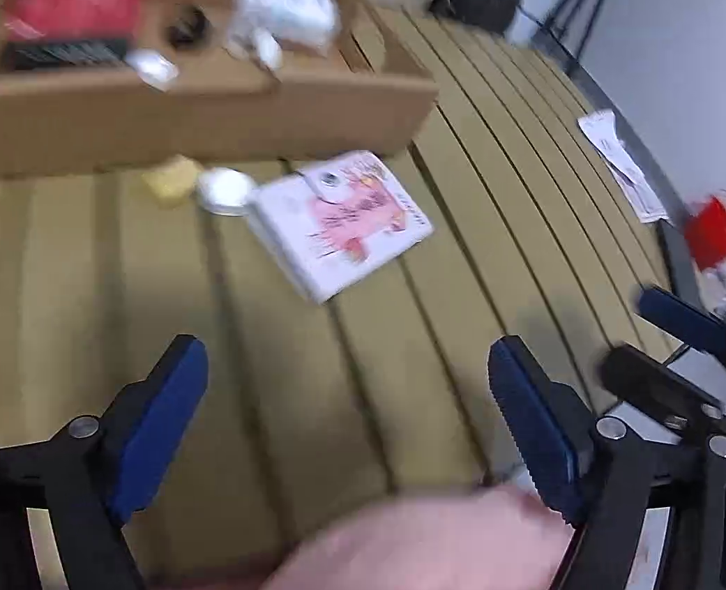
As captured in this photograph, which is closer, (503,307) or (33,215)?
(33,215)

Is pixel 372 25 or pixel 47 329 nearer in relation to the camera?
pixel 47 329

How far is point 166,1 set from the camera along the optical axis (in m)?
0.294

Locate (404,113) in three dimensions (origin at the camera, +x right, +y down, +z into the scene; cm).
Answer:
(2.9, -12.2, 27.2)

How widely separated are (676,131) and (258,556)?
8.057ft

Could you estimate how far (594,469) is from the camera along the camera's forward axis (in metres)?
0.068

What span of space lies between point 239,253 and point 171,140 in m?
0.077

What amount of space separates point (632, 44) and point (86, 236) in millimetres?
2574

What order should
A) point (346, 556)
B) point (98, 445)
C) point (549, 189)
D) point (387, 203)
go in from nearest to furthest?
point (98, 445) → point (346, 556) → point (387, 203) → point (549, 189)

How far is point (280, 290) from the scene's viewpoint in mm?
235

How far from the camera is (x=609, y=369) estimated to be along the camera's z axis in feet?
0.466

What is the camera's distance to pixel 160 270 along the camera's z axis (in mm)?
211

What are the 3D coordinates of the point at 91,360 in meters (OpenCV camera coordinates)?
(-0.129, 0.036, 0.176)

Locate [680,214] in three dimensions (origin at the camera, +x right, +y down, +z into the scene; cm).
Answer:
(168.9, -34.6, 179.9)

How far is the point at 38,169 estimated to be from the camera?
188 mm

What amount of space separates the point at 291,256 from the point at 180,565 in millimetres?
170

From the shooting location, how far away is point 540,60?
614 millimetres

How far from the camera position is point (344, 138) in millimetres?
275

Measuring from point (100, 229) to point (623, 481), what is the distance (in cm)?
24.6

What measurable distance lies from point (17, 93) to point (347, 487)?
0.253 m

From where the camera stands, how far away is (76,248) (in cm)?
19.3

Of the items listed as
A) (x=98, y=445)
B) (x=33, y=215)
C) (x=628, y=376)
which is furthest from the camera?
(x=33, y=215)
